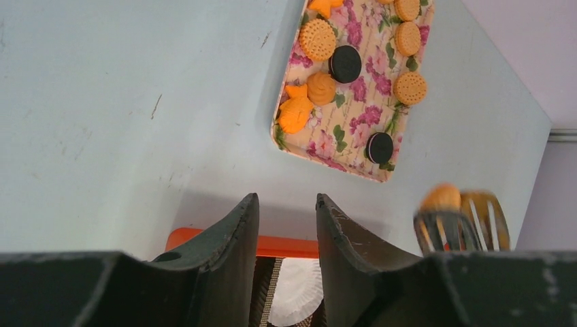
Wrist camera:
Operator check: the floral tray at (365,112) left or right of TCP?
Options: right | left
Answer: right
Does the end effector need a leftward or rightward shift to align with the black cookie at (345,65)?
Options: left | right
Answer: right
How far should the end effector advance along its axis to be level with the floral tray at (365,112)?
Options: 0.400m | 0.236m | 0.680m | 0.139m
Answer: 0.236m
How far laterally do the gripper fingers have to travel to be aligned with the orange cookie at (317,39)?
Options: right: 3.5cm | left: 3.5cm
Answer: right: 3.5cm
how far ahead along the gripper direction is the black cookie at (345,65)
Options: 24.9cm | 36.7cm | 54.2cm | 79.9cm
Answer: 24.9cm
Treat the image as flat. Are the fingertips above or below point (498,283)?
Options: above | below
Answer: above
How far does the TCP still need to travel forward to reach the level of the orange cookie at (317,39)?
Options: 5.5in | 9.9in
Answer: 9.9in
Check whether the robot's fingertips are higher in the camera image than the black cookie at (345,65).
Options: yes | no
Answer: no
